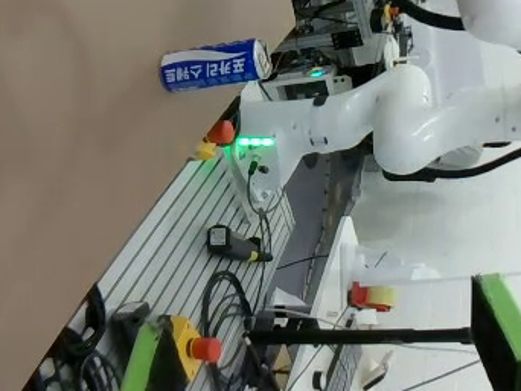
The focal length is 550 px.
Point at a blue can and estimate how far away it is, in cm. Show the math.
Pixel: (230, 63)
Opposite edges: (212, 46), (218, 85)
Apparent size = sqrt((218 - 212)**2 + (85 - 46)**2) = 39 px
Actual size ~ 4.9 cm
Distance = focal length * actual size / apparent size = 550 * 4.9 / 39 = 69.1 cm
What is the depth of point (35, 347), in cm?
46.0
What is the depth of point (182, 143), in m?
0.795
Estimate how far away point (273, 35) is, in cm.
122.8
